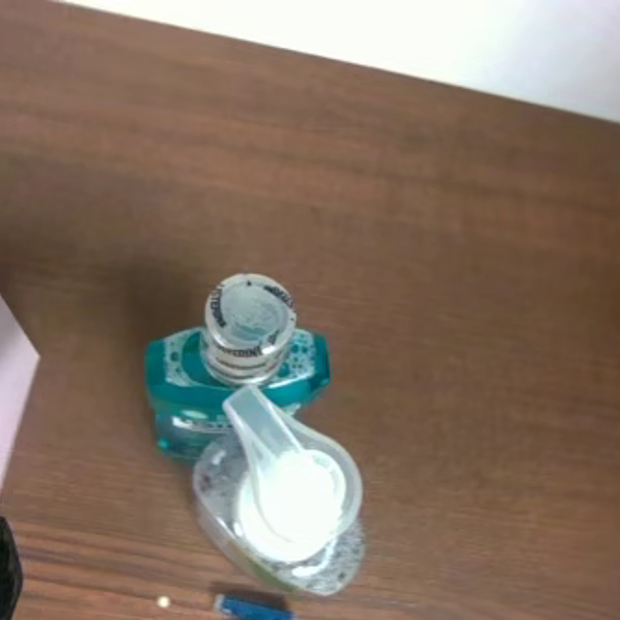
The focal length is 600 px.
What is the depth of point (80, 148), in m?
0.42
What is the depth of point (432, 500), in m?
0.37
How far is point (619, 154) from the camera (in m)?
0.52
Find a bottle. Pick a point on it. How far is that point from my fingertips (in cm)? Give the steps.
Where the fingertips would meet: at (304, 552), depth ≈ 9.5 cm
Bottle: at (276, 480), depth ≈ 19.3 cm
Forward = object depth - fingertip depth = 19.3 - 9.5 = 9.8 cm
Right of the fingertips ≈ -0.9 cm
Down from the fingertips ≈ 1.3 cm
Distance = √(forward² + right² + down²) = √(9.8² + (-0.9)² + 1.3²) = 9.9 cm
